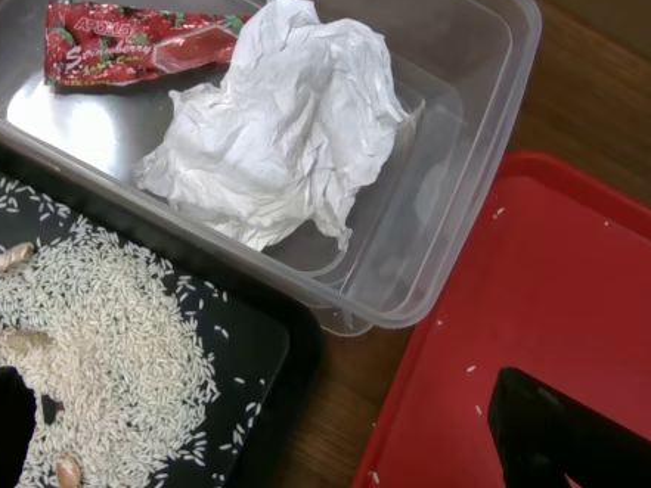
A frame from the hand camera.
The left/right displacement of the red tray seen at [588, 301] relative to the tool tip is 22.0 centimeters to the right.
Projected onto the approach axis, the distance from the fingertips to the red wrapper seen at [115, 44] comes to 24.9 centimeters.
To line up with the red wrapper seen at [115, 44], the gripper must shift left.
For the arm to point straight at the red wrapper seen at [115, 44], its up/down shift in the gripper's own frame is 4.1 centimeters up.
The lateral shift required before the jaws line up with the white tissue seen at [276, 146] is 0.9 centimeters to the right.
